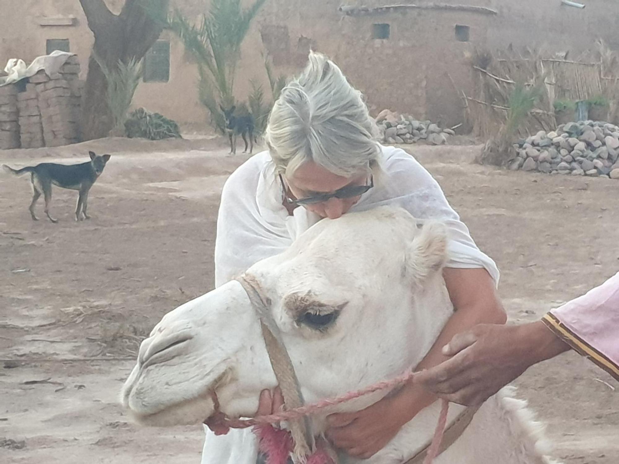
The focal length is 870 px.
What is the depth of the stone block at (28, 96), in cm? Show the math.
Edge pixels: (17, 96), (36, 94)
Physical span ≈ 33.8 cm
Span in the image = √((36 − 17)² + (96 − 94)²) = 19 px
Distance = focal length × physical span / span in the image = 870 × 33.8 / 19 = 1547.7 cm
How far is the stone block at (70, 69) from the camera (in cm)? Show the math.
Edge pixels: (60, 68), (80, 69)
Physical span ≈ 35.3 cm
Span in the image = √((80 − 60)² + (69 − 68)²) = 20 px
Distance = focal length × physical span / span in the image = 870 × 35.3 / 20 = 1535.5 cm
